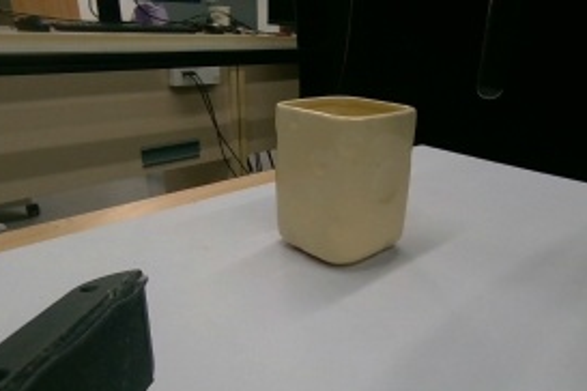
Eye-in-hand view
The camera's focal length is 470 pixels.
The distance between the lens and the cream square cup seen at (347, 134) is 29.7 centimeters.
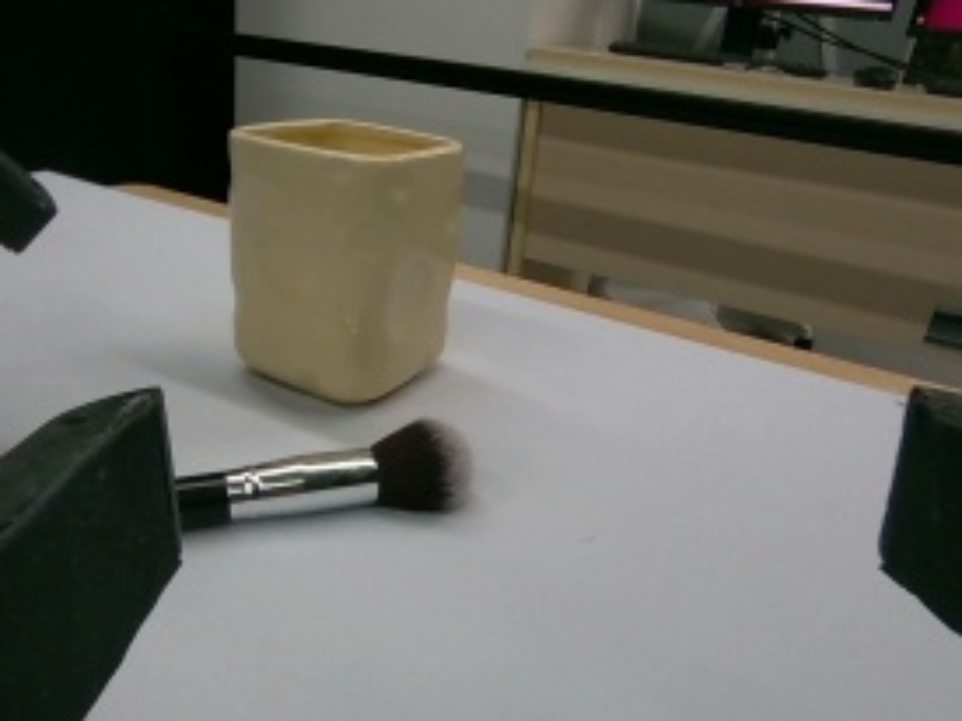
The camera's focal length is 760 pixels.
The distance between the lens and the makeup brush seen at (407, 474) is 27.0 centimeters.
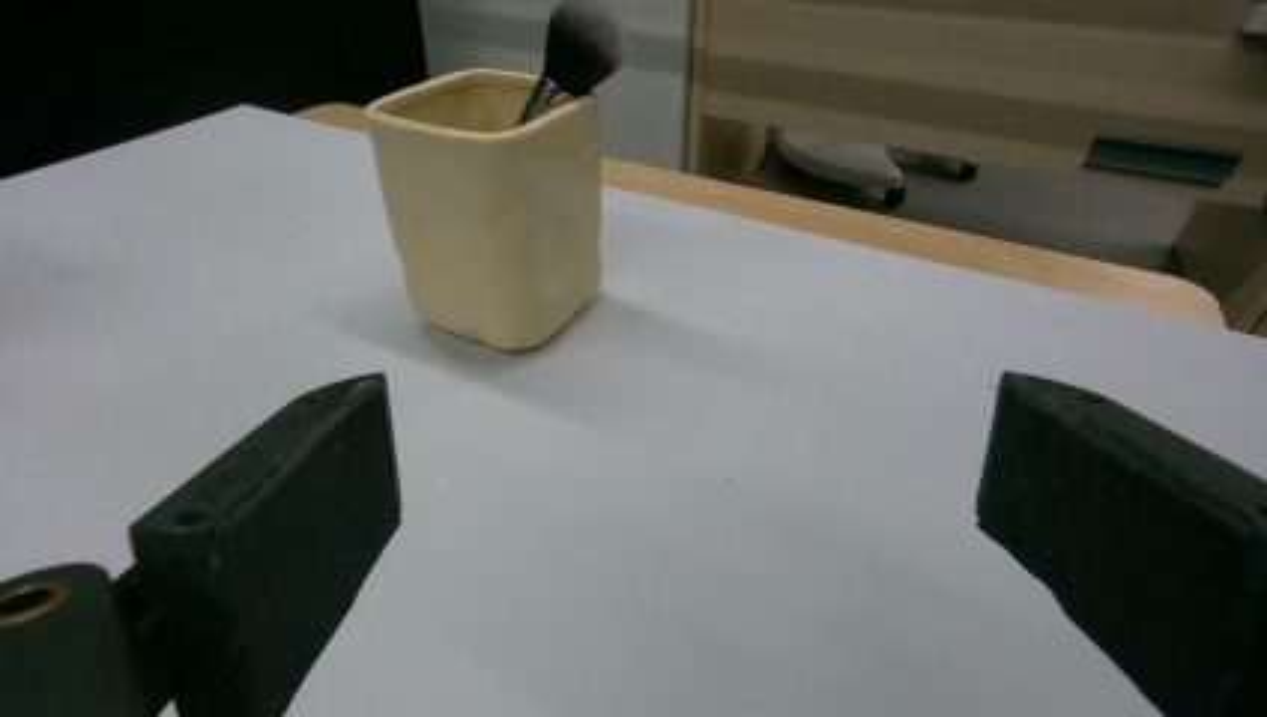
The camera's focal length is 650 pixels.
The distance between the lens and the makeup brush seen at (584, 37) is 26.8 centimeters.
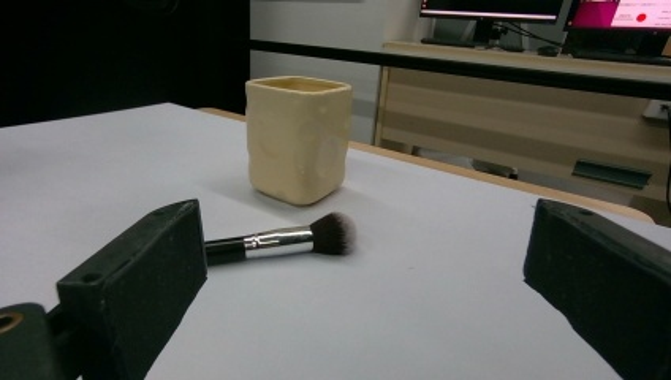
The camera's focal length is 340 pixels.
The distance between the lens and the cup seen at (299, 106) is 28.8 centimeters.
